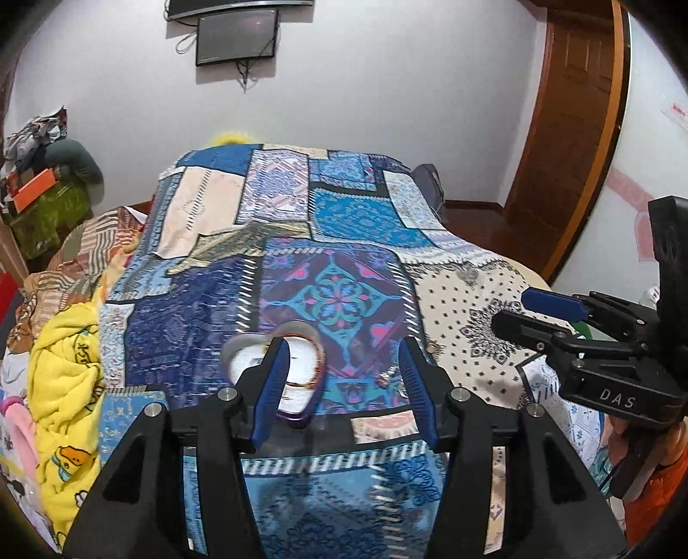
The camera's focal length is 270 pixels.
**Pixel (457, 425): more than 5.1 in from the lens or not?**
No

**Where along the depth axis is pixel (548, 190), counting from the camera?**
141.8 cm

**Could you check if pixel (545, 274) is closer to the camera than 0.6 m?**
No

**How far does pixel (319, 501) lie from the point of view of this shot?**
14.9 cm

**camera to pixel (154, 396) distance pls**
22.1 cm

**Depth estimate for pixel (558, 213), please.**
136.3 cm

